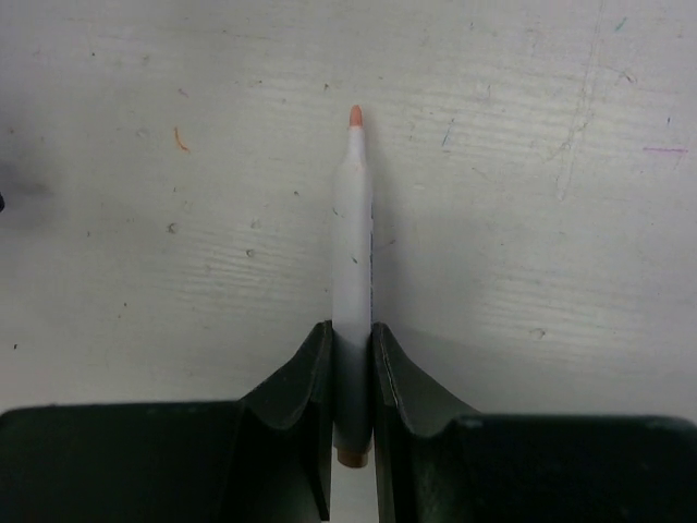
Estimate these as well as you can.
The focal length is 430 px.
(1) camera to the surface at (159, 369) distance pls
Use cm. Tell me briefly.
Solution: Somewhere near 17.1 cm.
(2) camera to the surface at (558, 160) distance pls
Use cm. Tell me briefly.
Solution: Somewhere near 13.2 cm.
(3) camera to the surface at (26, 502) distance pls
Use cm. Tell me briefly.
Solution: Somewhere near 3.0 cm.
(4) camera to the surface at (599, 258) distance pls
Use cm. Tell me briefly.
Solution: Somewhere near 13.4 cm.
